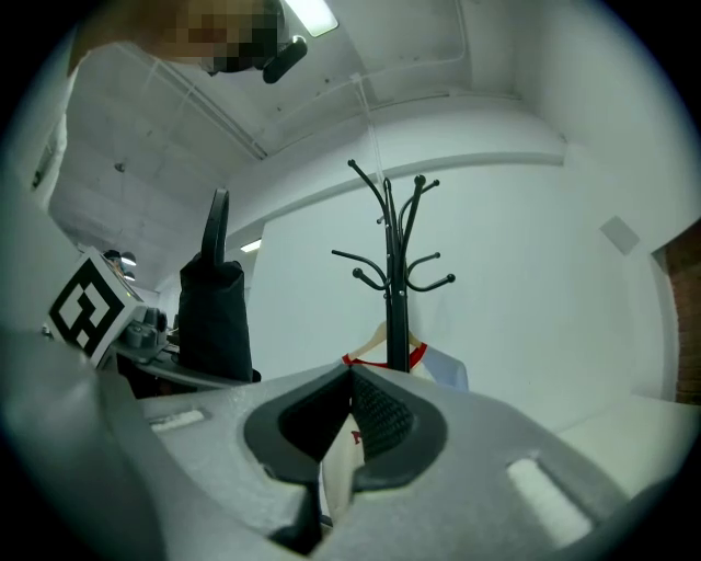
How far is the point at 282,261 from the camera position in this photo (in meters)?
1.128

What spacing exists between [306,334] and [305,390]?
84.6 cm

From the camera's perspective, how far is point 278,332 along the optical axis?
0.935 meters

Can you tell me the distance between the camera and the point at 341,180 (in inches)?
42.81

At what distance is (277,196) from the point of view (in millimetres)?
1433

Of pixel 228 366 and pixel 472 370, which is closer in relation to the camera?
pixel 228 366

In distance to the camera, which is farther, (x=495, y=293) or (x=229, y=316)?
(x=495, y=293)

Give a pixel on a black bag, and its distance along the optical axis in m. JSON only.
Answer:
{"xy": [215, 311], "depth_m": 0.123}

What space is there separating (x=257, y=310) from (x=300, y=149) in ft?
6.022

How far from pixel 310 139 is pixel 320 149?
0.436 metres

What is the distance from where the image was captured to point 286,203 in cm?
128.6

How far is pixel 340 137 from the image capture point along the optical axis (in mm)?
1371

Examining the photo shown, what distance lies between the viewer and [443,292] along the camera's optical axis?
2.127 feet

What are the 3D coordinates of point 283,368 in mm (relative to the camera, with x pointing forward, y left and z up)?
(840, 389, -511)

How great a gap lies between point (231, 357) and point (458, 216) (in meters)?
0.958

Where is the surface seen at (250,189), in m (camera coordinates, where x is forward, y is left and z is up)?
(1.854, 1.351, 1.209)

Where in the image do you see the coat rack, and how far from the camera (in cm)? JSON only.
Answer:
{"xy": [398, 286], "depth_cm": 40.3}

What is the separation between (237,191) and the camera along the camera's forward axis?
208.2 centimetres

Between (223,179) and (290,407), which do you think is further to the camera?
(223,179)
